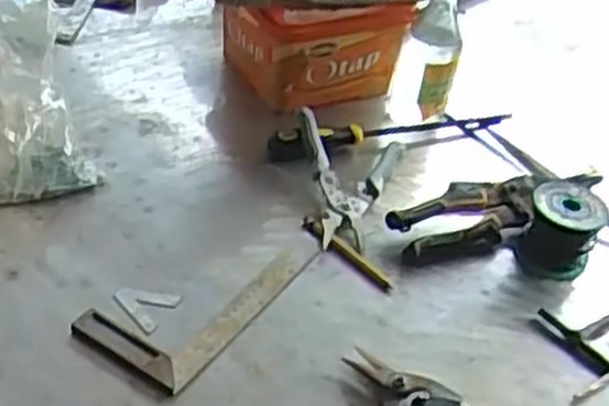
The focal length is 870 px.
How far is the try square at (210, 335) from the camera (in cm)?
79.7
